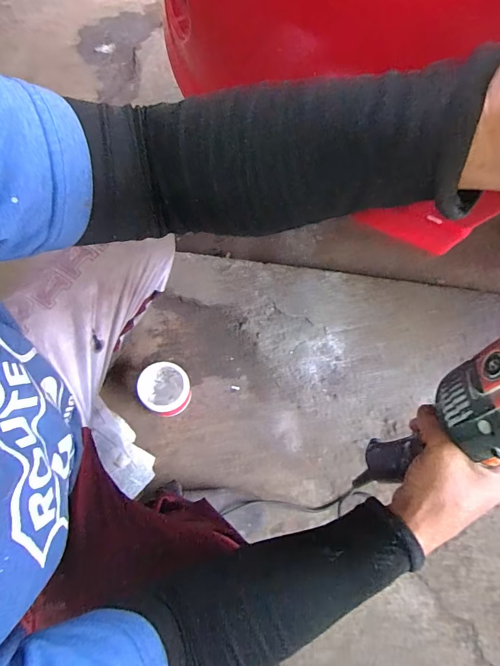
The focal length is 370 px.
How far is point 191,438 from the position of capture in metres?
0.82

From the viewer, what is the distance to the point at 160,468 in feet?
2.58

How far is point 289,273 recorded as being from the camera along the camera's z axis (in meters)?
1.00

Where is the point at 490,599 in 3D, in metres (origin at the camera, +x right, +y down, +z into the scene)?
(0.485, 0.537, 0.747)

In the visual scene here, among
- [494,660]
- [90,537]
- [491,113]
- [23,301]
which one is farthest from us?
[494,660]

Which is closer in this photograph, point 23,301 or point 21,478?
point 21,478

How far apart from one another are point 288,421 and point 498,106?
30.57 inches

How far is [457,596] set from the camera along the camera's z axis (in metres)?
0.75

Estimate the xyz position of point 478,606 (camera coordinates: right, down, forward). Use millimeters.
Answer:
(457, 547, 741)

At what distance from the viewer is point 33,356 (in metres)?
0.31

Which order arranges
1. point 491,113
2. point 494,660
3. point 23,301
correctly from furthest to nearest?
point 494,660 → point 23,301 → point 491,113

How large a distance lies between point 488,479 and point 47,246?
36.9 centimetres

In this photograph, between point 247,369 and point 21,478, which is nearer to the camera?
point 21,478

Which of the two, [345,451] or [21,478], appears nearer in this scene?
[21,478]

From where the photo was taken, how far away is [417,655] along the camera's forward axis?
2.300 feet

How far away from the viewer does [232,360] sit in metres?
0.90

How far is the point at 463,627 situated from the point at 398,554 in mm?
674

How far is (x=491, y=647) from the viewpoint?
2.349 ft

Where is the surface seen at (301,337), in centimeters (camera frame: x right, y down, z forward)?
(13.0, 1.2, 93.0)

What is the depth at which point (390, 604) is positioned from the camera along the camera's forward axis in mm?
732

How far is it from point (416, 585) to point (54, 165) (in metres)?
0.92

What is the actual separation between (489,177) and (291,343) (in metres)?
0.78

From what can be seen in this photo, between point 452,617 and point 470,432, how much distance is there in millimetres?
703
